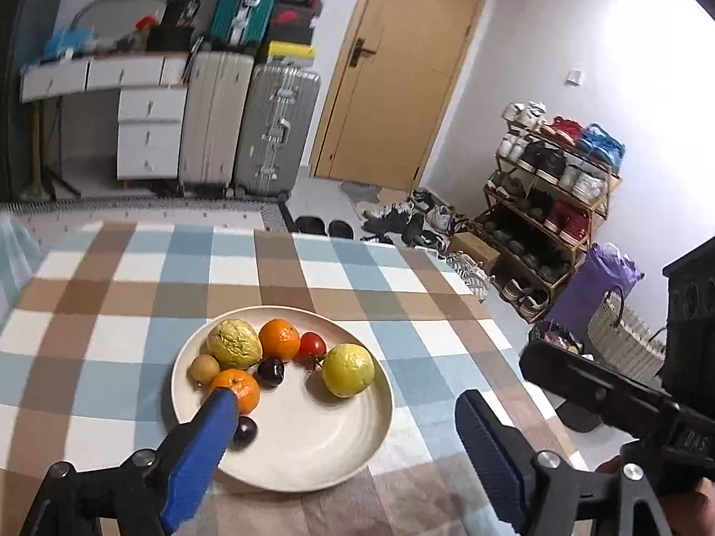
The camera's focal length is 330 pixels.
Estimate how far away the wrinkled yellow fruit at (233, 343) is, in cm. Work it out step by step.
True span ≈ 4.7 cm
Edges: (221, 322), (247, 368)
Apparent span = √((247 − 221)² + (368 − 322)²) = 53 px
Distance = focal length × true span / apparent span = 330 × 4.7 / 53 = 29.3 cm
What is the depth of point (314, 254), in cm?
50.9
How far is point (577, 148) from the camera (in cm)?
112.2
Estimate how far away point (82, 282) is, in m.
0.31
